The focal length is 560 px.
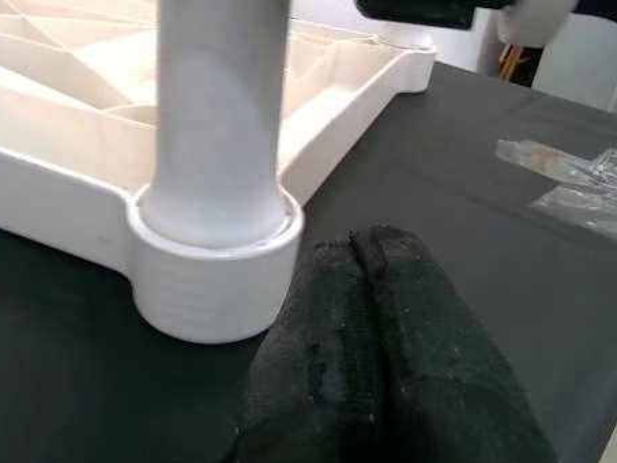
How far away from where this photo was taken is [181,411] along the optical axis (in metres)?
0.177

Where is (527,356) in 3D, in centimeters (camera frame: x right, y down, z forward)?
(8.6, 4.9, 21.8)

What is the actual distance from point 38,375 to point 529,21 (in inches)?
7.07

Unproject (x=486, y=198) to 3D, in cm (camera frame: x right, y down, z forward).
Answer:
(11.1, -2.1, 34.0)

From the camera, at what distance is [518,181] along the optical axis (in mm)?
365

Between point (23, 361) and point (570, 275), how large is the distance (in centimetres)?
24.2

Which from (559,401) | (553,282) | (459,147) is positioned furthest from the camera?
(459,147)

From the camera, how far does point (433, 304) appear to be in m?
0.070

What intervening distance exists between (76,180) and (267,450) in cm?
16.7

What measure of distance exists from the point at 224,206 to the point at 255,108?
34 mm

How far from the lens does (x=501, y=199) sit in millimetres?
340

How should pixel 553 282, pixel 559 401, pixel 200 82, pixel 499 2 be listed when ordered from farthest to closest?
pixel 553 282, pixel 559 401, pixel 200 82, pixel 499 2

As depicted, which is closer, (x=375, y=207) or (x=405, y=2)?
(x=405, y=2)

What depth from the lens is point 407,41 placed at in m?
0.481

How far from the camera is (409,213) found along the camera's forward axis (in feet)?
1.027

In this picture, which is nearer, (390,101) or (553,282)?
(553,282)

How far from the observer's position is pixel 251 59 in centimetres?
15.5

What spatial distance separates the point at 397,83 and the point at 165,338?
34.2cm

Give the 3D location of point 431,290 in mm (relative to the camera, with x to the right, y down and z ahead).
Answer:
(16, 8, 73)

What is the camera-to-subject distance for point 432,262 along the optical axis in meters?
0.085

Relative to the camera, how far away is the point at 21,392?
0.177 metres

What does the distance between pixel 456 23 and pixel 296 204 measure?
0.089 meters

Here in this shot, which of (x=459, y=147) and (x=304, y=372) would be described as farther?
(x=459, y=147)
